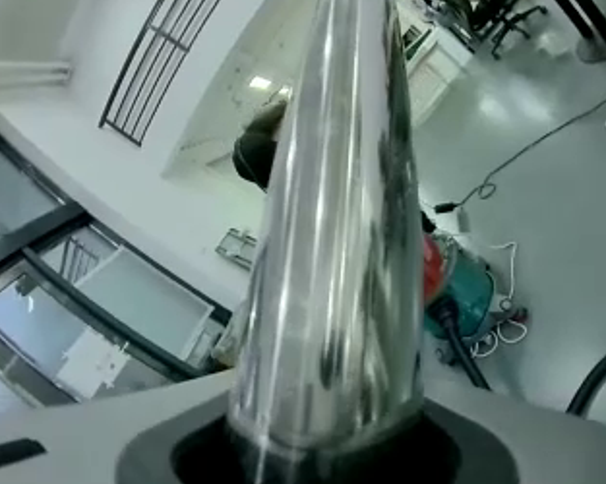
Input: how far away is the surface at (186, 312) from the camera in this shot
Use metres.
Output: 3.143 metres
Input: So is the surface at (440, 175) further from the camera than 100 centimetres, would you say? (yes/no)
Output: Yes
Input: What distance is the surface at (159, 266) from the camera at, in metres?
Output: 3.263 metres
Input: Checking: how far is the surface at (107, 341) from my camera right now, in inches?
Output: 90.9 inches
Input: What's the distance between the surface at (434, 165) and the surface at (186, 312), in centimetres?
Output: 291.8 centimetres
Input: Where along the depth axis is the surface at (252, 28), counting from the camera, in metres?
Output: 3.201 metres
